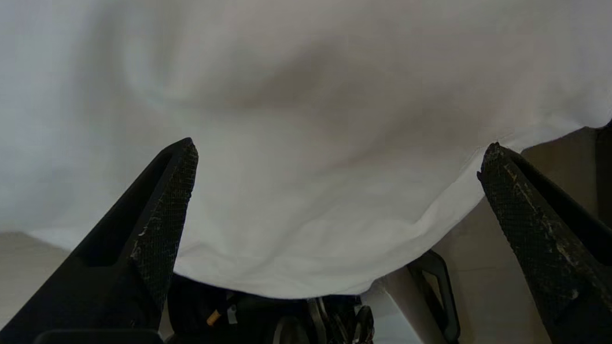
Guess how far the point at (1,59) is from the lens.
I'd say 7.7 inches.

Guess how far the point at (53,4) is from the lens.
I'd say 7.0 inches.

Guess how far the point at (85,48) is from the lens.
I'd say 7.4 inches.

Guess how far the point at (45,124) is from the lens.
I'd say 8.5 inches.

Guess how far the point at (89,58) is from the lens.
I'd say 7.5 inches.

